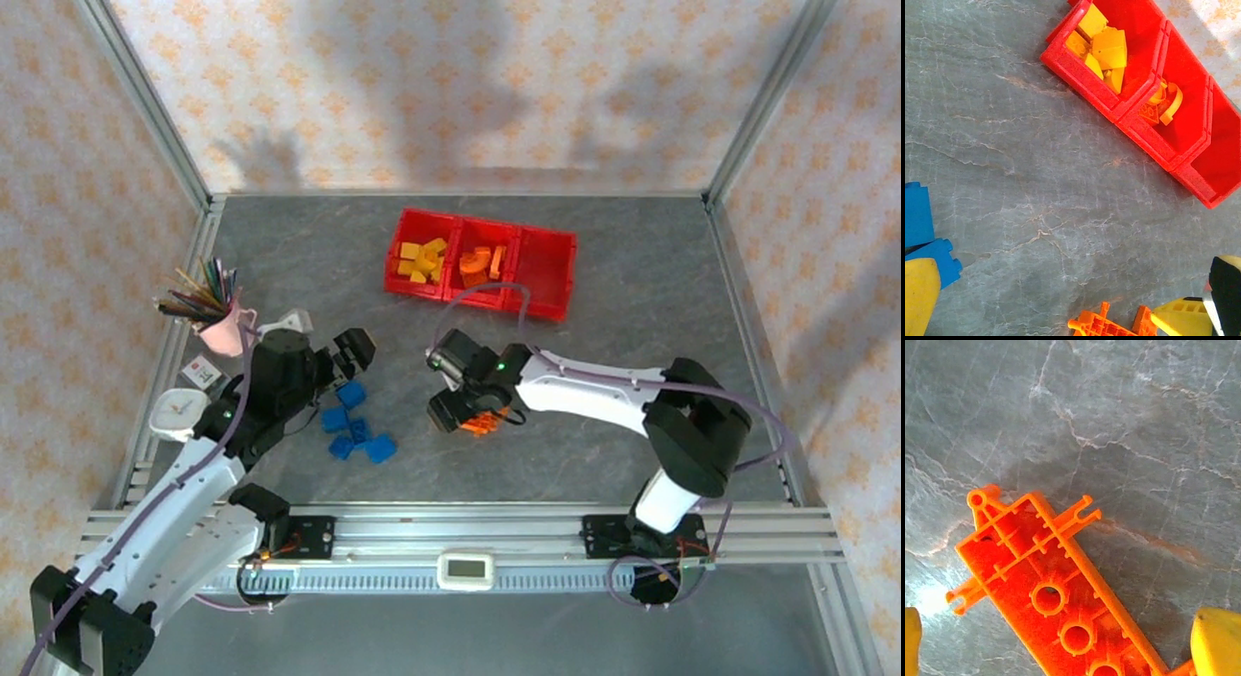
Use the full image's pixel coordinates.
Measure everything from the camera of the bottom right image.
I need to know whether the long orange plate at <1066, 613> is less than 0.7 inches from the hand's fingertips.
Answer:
Nope.
